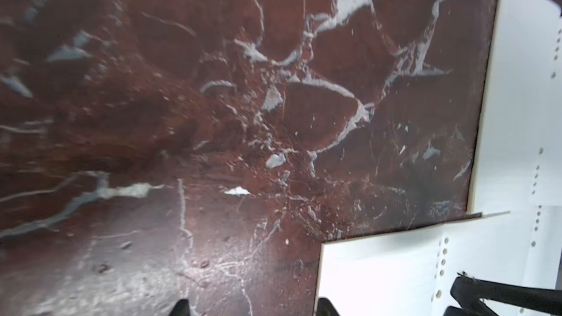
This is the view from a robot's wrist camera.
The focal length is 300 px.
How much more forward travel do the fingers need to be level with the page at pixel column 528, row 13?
Approx. 0.267m.
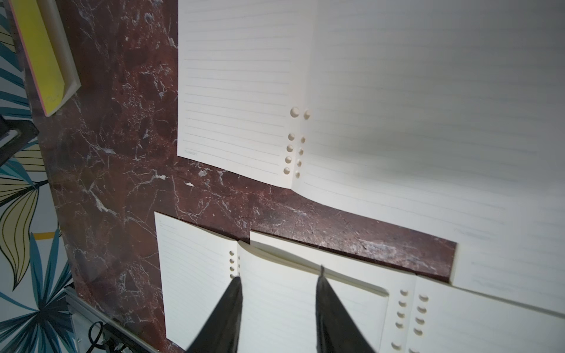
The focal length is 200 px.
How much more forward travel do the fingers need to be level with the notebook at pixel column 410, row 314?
Approx. 0.031m.
